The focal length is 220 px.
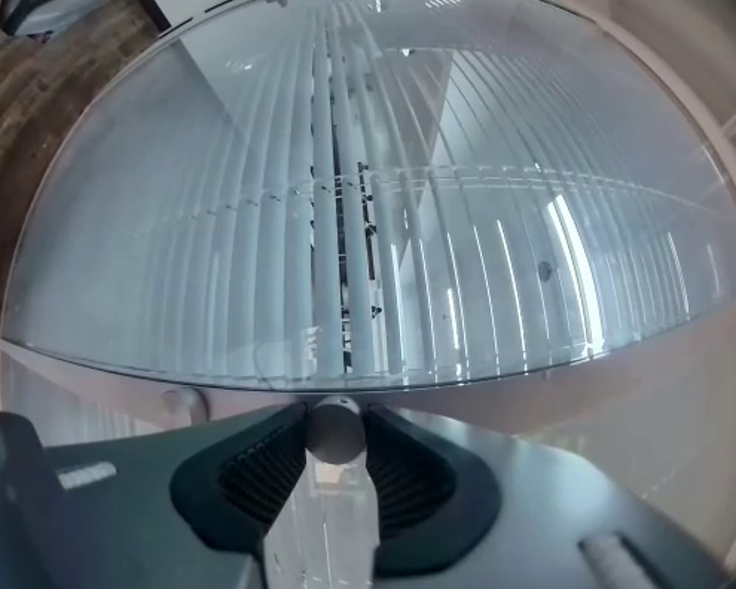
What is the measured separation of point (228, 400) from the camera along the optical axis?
110mm

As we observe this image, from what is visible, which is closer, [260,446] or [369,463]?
[260,446]

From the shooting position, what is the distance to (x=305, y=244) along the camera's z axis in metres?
0.153

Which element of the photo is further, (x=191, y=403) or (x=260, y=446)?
(x=191, y=403)

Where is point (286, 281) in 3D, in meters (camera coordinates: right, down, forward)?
(-0.056, -0.009, 0.147)

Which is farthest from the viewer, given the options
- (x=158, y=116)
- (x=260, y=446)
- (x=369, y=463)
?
(x=158, y=116)

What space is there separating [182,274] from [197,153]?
0.132m

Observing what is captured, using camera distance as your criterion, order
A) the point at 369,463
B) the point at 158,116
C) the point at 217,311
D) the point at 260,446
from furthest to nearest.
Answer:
the point at 158,116 → the point at 217,311 → the point at 369,463 → the point at 260,446

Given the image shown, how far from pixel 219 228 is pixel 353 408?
6.91 inches

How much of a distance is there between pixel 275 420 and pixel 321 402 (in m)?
0.029

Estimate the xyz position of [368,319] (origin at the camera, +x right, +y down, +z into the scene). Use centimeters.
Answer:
(0.0, 1.5, 14.1)

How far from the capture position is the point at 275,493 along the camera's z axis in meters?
0.071

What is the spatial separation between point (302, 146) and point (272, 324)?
0.538 feet

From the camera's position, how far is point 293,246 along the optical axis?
6.04 inches

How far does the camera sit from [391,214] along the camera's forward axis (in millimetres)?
158

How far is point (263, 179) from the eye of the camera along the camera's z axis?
0.174m

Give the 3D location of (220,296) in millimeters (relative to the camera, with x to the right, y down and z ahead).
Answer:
(-109, 2, 146)

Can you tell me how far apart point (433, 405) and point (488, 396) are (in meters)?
0.031

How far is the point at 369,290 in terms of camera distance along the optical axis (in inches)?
5.74

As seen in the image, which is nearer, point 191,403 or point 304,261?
point 191,403

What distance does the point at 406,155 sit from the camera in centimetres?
17.3

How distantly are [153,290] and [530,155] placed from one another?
0.376m

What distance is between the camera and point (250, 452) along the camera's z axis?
5.7 cm
